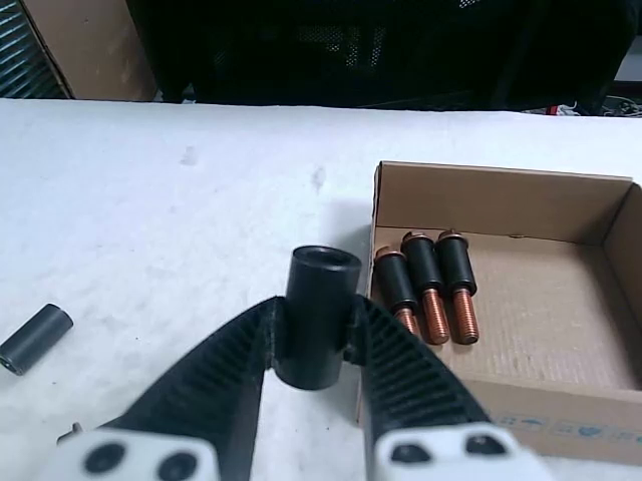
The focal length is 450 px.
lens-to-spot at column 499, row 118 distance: 41.8 centimeters
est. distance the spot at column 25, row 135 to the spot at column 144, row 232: 19.6 centimeters
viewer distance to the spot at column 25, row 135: 40.1 centimeters
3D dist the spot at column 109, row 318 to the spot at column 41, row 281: 5.8 centimeters
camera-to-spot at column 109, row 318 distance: 25.0 centimeters
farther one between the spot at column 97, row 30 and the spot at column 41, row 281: The spot at column 97, row 30
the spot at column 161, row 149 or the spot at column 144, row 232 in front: The spot at column 144, row 232
